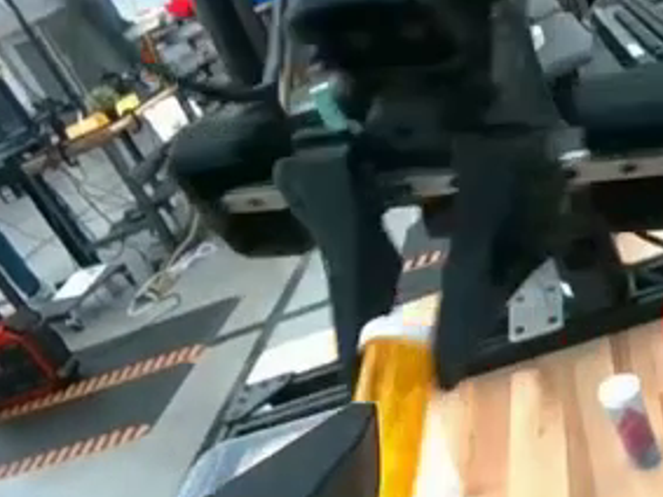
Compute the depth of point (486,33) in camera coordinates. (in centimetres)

Somewhere near 25.2 centimetres.

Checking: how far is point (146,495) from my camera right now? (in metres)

2.451 metres from the camera.

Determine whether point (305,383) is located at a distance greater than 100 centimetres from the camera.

No.

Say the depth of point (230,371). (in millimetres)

Its depth is about 2964 millimetres.

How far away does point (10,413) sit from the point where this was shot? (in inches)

Close to 143.0 inches.

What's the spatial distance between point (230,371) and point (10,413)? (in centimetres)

roughly 124.9 centimetres

